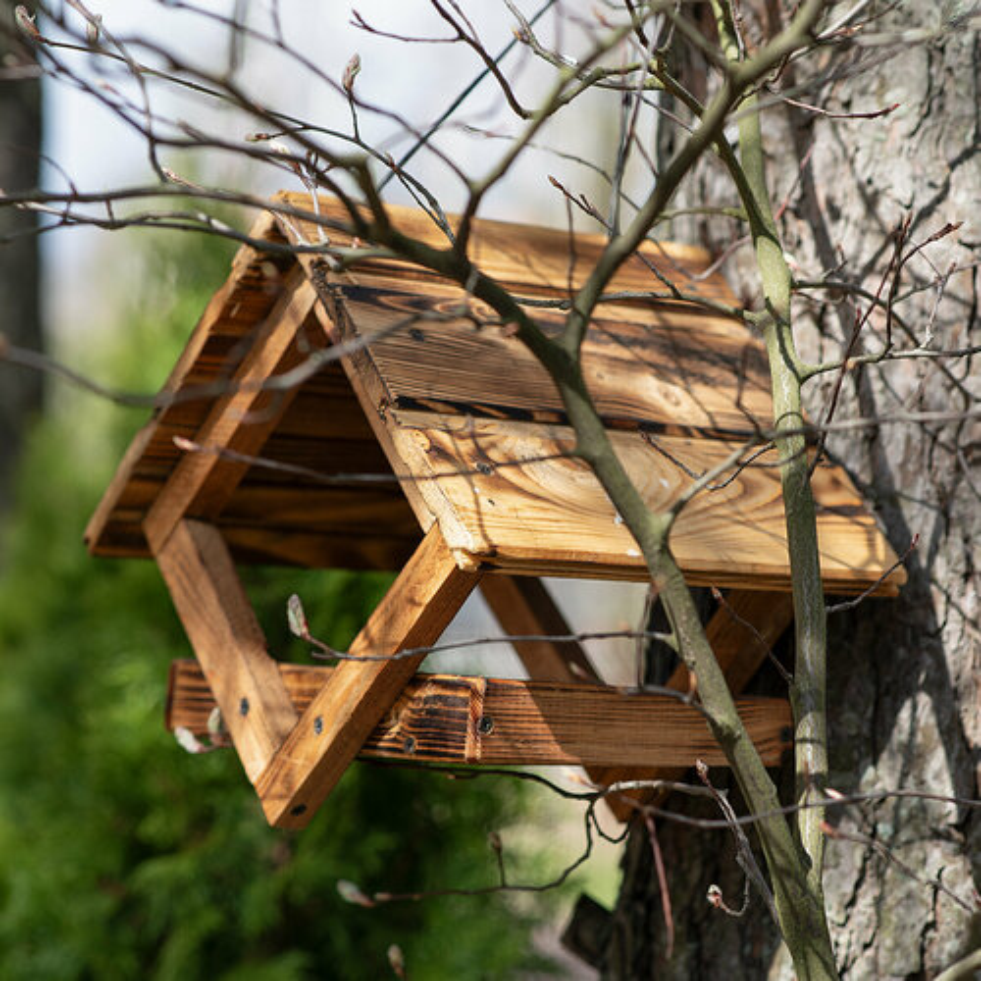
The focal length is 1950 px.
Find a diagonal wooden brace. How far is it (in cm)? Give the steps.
Location: (365, 683)
Edges: (271, 821), (452, 558)
Size in pixels = √((452 - 271)² + (821 - 558)²) = 319 px
Actual size ≈ 16.0 cm
Distance = focal length · actual size / size in pixels = 1950 · 16.0 / 319 = 97.8 cm
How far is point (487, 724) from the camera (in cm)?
94.3
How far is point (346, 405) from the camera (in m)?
1.178
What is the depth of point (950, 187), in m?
1.090
